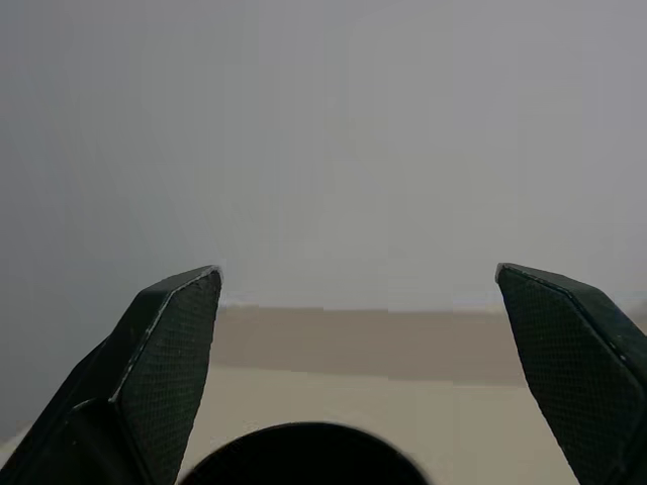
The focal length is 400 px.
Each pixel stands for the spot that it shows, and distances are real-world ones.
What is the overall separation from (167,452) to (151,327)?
0.073 feet

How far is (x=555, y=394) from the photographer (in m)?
0.076

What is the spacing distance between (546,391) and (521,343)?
0.044ft

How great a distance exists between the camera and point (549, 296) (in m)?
0.077

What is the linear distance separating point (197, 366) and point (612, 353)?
0.248 ft

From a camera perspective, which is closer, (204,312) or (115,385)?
(115,385)

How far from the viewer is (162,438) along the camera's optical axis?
0.066 metres

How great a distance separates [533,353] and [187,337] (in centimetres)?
7.2

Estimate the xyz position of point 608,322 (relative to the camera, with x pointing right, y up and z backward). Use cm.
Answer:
(4.7, -1.3, -6.6)

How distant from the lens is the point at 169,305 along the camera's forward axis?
71mm

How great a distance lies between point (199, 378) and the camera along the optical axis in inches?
3.36

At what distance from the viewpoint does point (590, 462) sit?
6.6cm

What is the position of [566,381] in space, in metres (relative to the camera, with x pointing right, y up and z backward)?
(0.044, -0.025, -0.072)

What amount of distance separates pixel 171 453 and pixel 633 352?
3.04 inches

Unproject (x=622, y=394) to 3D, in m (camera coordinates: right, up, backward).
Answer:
(0.045, -0.022, -0.059)

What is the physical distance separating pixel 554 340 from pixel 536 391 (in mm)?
15

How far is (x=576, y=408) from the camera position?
70mm

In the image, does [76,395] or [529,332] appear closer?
[76,395]

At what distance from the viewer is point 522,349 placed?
0.091m

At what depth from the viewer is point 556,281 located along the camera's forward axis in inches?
3.14
